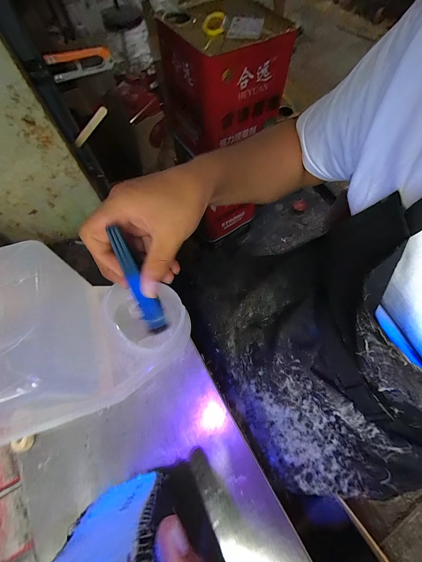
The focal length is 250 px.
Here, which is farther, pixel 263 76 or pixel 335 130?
pixel 263 76

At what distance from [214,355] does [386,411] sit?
0.790 ft

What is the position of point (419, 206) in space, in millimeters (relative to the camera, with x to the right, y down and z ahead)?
(161, -57, 190)

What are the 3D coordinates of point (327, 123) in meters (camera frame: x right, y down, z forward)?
(0.135, -0.181, 0.283)

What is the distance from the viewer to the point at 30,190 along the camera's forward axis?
30.4cm

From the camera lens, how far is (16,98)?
0.756ft

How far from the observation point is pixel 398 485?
327 millimetres

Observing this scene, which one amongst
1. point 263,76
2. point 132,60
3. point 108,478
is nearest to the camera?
point 108,478

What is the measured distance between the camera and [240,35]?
0.53m

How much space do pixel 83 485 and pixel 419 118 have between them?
47.6 cm

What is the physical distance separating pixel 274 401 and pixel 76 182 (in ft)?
1.44

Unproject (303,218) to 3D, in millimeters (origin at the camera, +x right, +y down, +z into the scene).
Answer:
(433, -291, 1155)

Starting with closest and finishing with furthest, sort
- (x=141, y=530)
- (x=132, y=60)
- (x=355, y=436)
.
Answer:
(x=141, y=530) → (x=355, y=436) → (x=132, y=60)

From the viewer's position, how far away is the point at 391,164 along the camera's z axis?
0.721 ft

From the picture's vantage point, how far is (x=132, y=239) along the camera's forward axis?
0.817 feet

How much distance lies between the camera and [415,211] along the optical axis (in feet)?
0.63

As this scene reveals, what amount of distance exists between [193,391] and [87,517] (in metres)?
0.15

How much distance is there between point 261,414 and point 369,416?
15.5 cm

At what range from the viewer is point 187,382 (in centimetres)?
32.0

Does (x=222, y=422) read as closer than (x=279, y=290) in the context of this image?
Yes

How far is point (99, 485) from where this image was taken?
0.27m

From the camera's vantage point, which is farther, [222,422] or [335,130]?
[222,422]
